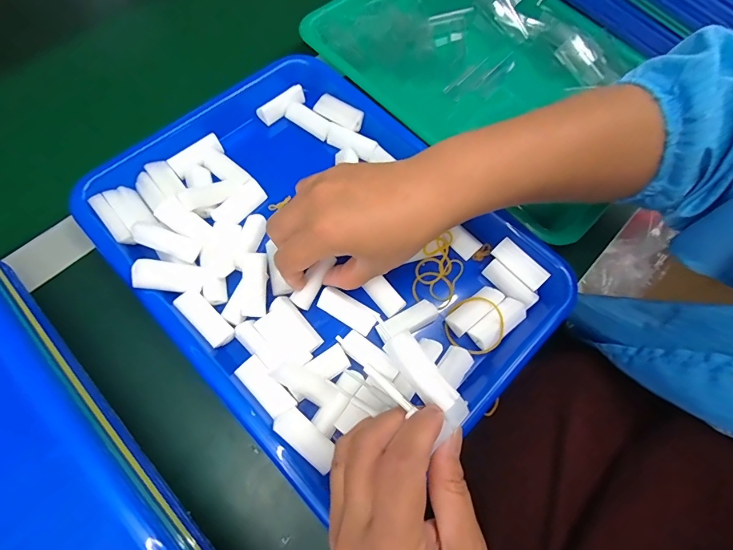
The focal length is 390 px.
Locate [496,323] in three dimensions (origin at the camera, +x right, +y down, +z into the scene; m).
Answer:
(0.098, 0.037, 0.295)

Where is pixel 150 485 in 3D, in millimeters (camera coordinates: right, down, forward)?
(-120, 116, 216)

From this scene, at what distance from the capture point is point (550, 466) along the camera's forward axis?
0.844 feet

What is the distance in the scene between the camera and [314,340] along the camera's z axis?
11.00 inches

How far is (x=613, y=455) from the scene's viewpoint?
23.4 centimetres

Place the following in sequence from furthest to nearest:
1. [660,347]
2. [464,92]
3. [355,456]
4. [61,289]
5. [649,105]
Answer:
[464,92] → [61,289] → [660,347] → [649,105] → [355,456]

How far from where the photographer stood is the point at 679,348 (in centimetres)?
24.6

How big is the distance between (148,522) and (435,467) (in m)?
0.146

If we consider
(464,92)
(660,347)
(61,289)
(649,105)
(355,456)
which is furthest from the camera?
(464,92)

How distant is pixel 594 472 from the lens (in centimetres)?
23.6

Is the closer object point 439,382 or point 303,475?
point 439,382

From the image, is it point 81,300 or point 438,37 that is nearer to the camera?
point 81,300

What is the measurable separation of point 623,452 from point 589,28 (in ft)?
1.354

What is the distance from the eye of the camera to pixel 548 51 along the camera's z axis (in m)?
0.406

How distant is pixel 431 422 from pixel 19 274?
11.86 inches

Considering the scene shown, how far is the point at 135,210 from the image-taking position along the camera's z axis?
30.9 cm

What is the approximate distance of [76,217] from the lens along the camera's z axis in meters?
0.291

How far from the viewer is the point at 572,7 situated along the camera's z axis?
1.374 feet

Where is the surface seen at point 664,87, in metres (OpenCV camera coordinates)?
(0.179, -0.113, 0.235)

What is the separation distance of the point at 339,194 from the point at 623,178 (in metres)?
0.179

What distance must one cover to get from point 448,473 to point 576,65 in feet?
1.357

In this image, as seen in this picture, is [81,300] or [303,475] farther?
[81,300]

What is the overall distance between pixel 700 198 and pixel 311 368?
282mm
